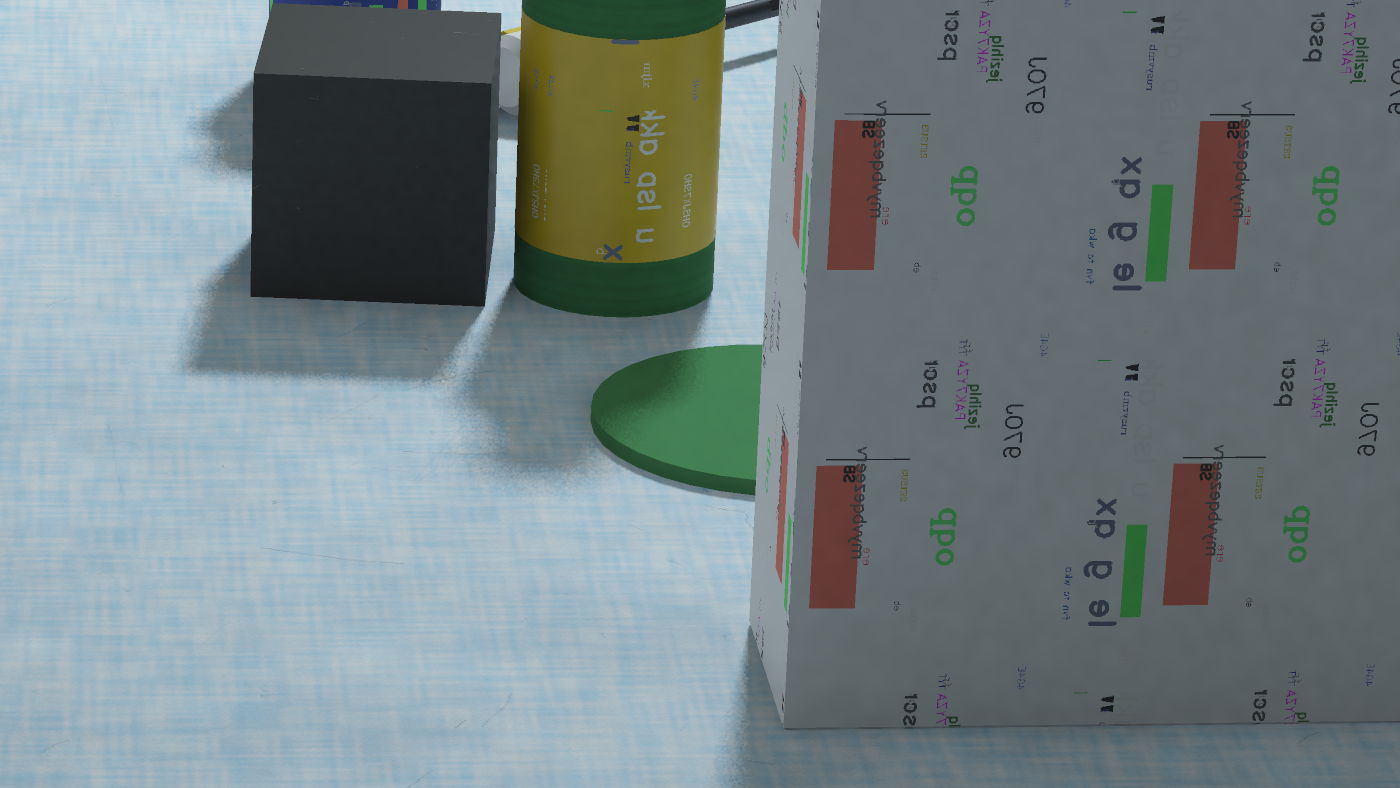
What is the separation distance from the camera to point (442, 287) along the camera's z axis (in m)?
1.449

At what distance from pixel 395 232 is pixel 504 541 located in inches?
6.38

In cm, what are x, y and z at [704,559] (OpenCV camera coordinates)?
(0.1, 3.8, 130.0)

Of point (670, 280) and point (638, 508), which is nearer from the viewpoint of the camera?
point (638, 508)

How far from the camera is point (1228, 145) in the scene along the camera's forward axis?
1.174m

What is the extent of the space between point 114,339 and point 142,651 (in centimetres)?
19.5

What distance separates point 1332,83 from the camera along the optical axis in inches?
46.15

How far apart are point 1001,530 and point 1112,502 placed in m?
0.025

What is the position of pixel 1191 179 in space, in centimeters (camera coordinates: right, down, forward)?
(10.3, -4.5, 117.6)

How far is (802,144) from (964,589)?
4.11 inches

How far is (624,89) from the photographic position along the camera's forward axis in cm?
142.5

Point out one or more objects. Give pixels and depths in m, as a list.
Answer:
- cube (375, 154): 1.436 m

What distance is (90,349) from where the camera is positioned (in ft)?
4.627

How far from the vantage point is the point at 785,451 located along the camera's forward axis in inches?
47.49

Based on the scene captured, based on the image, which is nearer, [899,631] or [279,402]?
[899,631]

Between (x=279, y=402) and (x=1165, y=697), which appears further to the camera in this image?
(x=279, y=402)

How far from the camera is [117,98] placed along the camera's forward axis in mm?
1598

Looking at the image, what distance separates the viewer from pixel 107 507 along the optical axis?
131.4 centimetres
